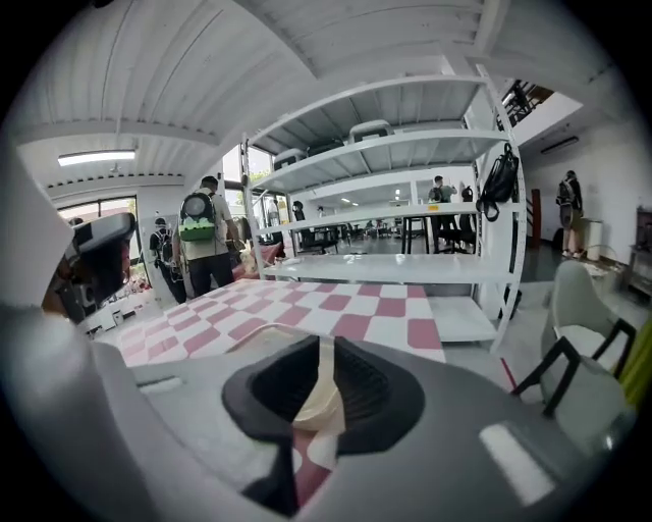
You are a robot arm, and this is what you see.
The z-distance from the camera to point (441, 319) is 41.7 inches.
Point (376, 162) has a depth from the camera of 43.9 inches.
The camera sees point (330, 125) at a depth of 44.5 inches.
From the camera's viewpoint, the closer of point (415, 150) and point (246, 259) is point (415, 150).
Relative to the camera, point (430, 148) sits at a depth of 32.1 inches.
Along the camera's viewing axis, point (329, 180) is 61.3 inches out.
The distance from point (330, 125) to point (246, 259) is 75.7 inches.
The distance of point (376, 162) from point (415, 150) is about 13.0 inches.
